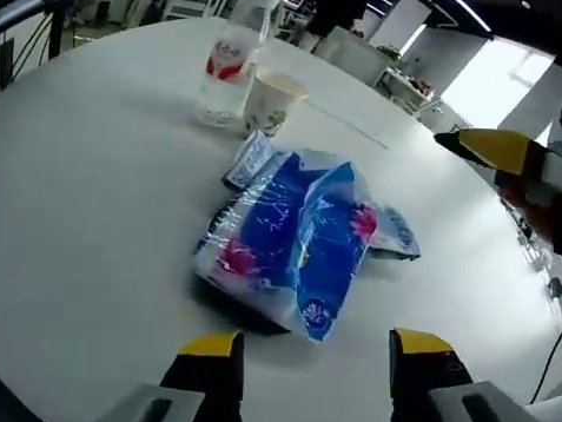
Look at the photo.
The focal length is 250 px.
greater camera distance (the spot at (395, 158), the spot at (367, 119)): the spot at (367, 119)
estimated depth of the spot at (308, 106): 0.460 metres
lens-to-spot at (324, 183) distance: 0.191 metres
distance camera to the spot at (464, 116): 2.773 metres
